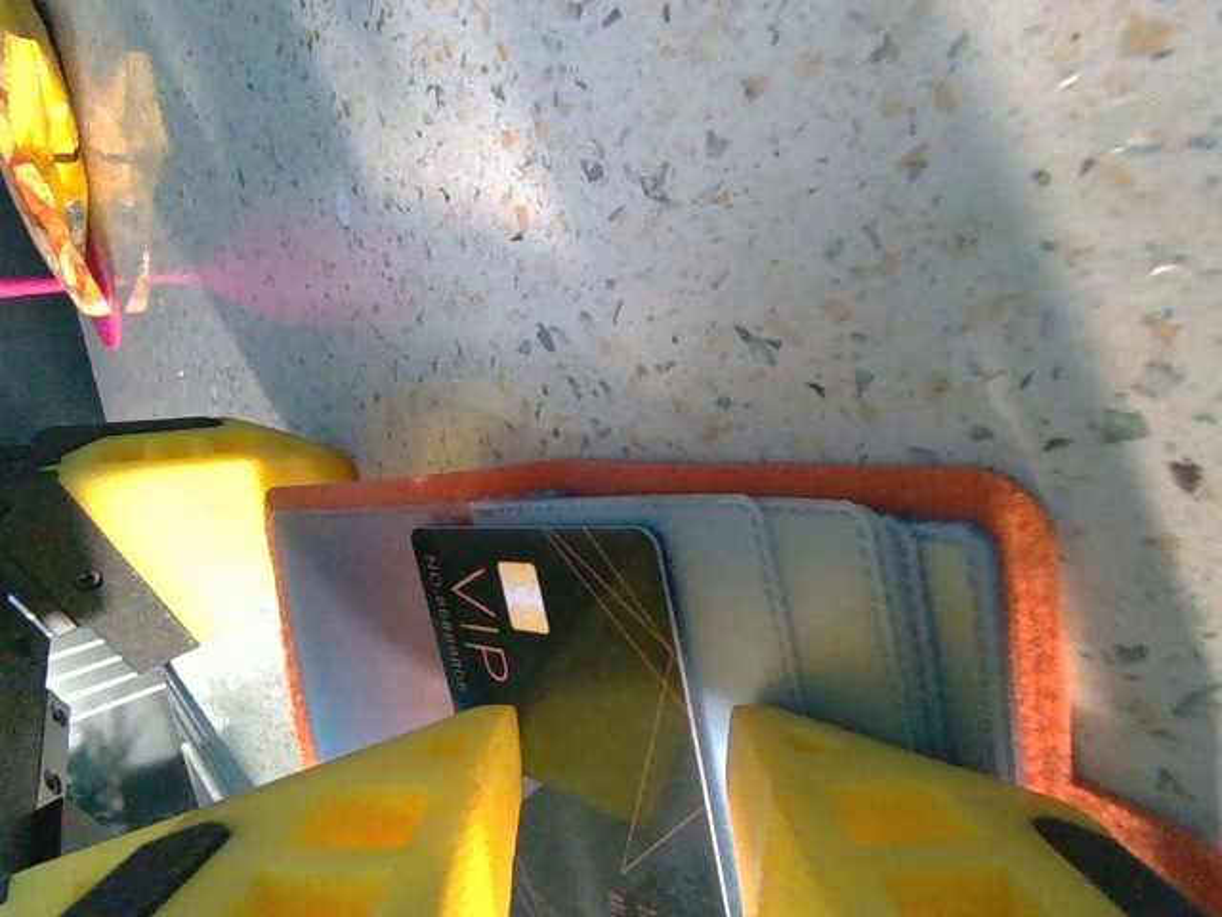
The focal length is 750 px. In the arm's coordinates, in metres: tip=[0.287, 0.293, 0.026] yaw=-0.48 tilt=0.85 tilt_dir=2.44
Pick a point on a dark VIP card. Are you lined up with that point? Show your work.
Dark VIP card: pixel (548, 616)
Where the gripper would land if lowered vertically: (671, 716)
Gap right in the image ≈ -0.022 m
Gap up in the image ≈ 0.008 m
Image right, in the arm's axes = (cos(yaw), sin(yaw)) = (cos(-0.48), sin(-0.48)) = (0.887, -0.462)
Image up, in the arm's axes = (-sin(yaw), cos(yaw)) = (0.462, 0.887)
Move = gap right × image right + gap up × image up = -0.022 × (0.887, -0.462) + 0.008 × (0.462, 0.887) = (-0.016, 0.017) m
Goal = tip + move = (0.287, 0.293) + (-0.016, 0.017) = (0.271, 0.310) m
Distance to move = √((-0.016)² + 0.017²) = 0.023 m
Lined up (within 0.02 m)? 0.023 ≥ 0.02, so no
